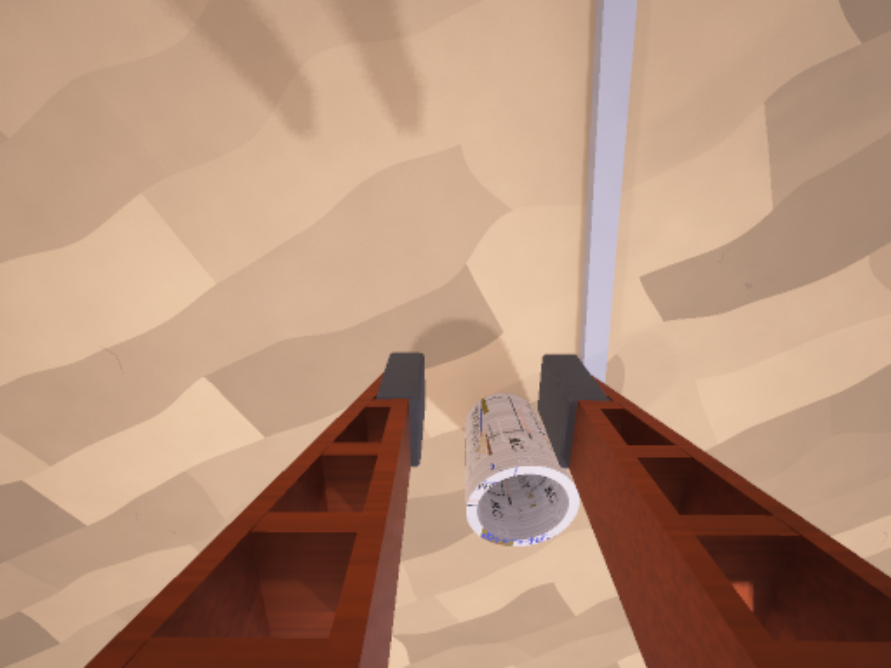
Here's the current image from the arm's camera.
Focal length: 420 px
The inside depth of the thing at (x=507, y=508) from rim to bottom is 0.052 m.
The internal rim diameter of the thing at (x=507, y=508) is 0.039 m.
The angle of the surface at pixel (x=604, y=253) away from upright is 90 degrees.
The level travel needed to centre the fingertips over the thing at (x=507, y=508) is 0.089 m.
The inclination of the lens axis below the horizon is 63 degrees.
